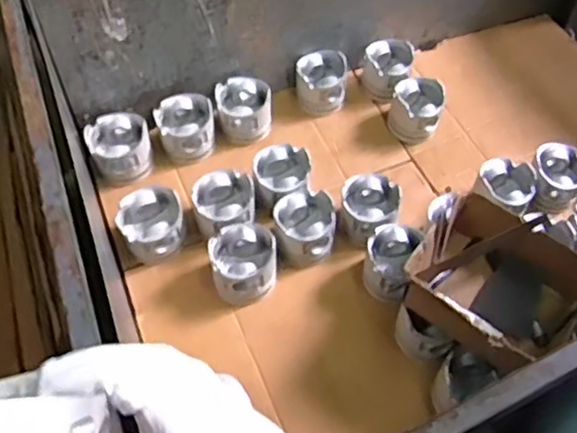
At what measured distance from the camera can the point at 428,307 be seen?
786mm

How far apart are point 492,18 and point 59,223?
979 mm

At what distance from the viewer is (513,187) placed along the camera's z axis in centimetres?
99.6

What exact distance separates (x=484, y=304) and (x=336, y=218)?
0.857 ft

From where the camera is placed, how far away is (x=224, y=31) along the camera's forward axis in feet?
3.268

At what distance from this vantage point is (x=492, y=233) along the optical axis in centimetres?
85.5

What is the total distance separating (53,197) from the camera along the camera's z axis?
0.605m

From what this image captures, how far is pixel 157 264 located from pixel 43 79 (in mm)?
370

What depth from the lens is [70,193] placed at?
2.081 feet

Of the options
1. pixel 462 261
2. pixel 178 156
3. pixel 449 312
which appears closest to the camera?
pixel 449 312

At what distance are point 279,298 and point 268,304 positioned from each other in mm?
18

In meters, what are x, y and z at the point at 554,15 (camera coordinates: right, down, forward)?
(0.579, -0.434, 1.253)

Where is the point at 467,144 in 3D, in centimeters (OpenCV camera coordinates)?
(32.4, -12.9, 108.4)

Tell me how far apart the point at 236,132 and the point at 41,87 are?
1.346 feet

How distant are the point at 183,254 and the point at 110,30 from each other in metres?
0.356

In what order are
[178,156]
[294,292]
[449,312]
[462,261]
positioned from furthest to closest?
[178,156]
[294,292]
[462,261]
[449,312]

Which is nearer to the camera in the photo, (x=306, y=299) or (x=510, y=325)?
(x=510, y=325)

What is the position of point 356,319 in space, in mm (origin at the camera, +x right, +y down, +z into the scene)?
(104, 147, 939)

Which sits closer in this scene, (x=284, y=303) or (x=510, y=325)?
(x=510, y=325)

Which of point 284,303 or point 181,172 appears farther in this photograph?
point 181,172

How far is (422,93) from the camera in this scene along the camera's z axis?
108.4cm

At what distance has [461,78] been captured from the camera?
121.0 cm

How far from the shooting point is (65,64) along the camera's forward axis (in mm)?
943
